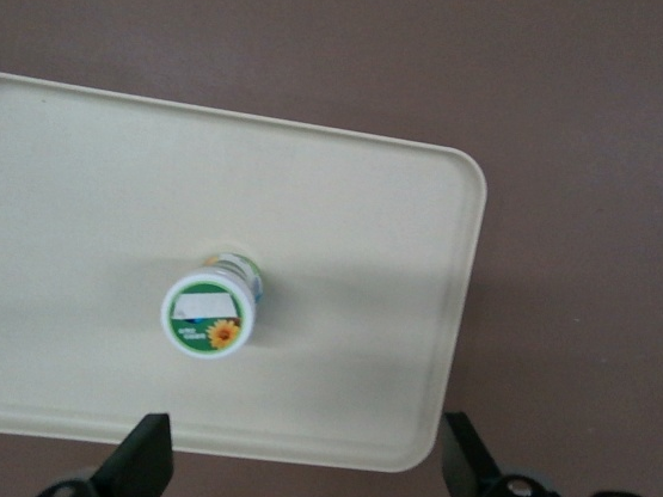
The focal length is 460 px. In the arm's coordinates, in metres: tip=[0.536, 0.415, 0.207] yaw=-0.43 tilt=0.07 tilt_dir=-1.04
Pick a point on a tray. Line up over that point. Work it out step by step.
Tray: at (94, 196)
Where the gripper would land: (310, 279)
Gap right in the image ≈ -0.158 m
Gap up in the image ≈ 0.068 m
Image right, in the arm's axes = (cos(yaw), sin(yaw)) = (cos(-0.43), sin(-0.43)) = (0.909, -0.417)
Image up, in the arm's axes = (-sin(yaw), cos(yaw)) = (0.417, 0.909)
Move = gap right × image right + gap up × image up = -0.158 × (0.909, -0.417) + 0.068 × (0.417, 0.909) = (-0.115, 0.128) m
New position = tip + move = (0.536, 0.415) + (-0.115, 0.128) = (0.421, 0.543) m
Distance to move = √((-0.115)² + 0.128²) = 0.172 m
Lined up before moving (within 0.02 m)? 0.172 ≥ 0.02, so no
